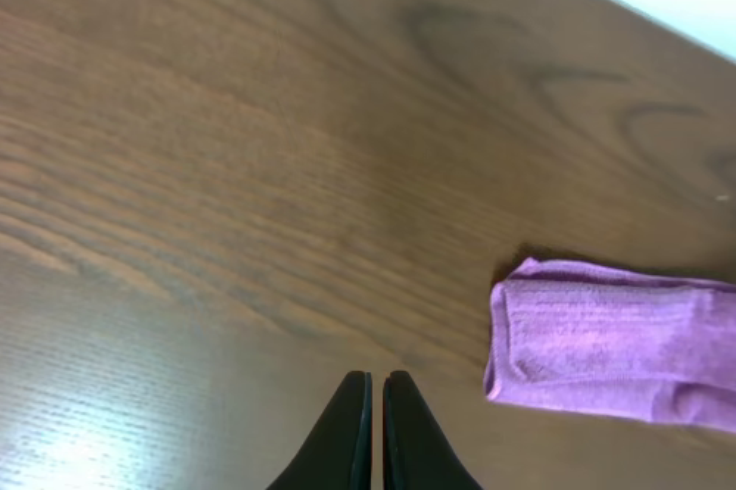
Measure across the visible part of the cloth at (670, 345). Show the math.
True span ≈ 12.1 cm
Opposite edges: (659, 422), (681, 278)
Span in the image = √((681 − 659)² + (422 − 278)²) = 146 px
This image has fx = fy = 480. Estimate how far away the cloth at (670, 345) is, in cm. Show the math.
Depth = focal length × true span ÷ span in the image = 480 × 12.1 ÷ 146 = 39.8 cm
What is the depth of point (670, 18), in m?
0.440
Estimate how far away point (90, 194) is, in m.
0.300
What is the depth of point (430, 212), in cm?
35.9
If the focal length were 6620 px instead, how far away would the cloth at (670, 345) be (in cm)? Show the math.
Depth = focal length × true span ÷ span in the image = 6620 × 12.1 ÷ 146 = 548.6 cm
